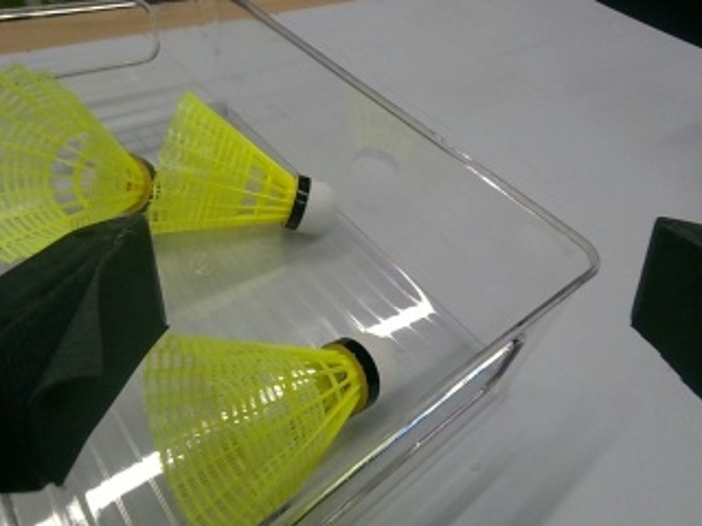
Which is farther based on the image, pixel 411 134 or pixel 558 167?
pixel 558 167

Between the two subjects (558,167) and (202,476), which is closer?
(202,476)

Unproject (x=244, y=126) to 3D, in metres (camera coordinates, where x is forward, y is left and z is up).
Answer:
(0.305, 0.067, 0.087)

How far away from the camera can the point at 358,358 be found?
16.7 cm

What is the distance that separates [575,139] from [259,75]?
23.6 cm

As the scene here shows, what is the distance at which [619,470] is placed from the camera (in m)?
0.178

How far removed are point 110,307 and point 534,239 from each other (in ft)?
0.441

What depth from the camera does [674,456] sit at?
18.4cm

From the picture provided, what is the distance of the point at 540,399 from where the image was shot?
0.196 m

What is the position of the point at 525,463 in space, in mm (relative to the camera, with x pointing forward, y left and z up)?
(176, -66, -76)

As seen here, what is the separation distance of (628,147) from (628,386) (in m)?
0.222

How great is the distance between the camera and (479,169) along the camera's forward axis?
0.168 m

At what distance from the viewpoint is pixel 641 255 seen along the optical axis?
0.877 ft

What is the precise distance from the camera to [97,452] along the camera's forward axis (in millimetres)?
163

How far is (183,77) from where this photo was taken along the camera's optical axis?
1.029 ft

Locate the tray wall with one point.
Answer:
[523, 318]

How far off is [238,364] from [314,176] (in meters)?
0.140

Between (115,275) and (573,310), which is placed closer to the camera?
(115,275)
